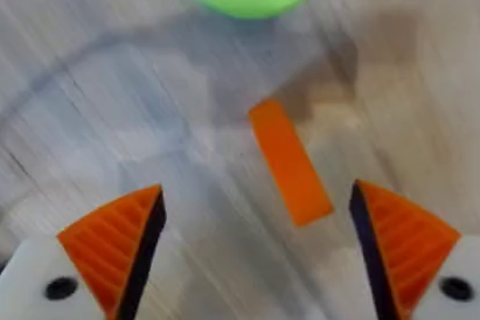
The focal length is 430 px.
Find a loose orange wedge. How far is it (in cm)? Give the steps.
Position in the image: (290, 161)
Endpoints: (270, 170), (306, 153)
Span in the image = sqrt((306 - 270)**2 + (170 - 153)**2) = 40 px
Physical span ~ 1.9 cm
Distance from the camera = focal length * physical span / span in the image = 430 * 1.9 / 40 = 20.4 cm
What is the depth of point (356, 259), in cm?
31.2
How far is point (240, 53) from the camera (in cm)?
25.3
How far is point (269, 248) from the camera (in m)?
0.30
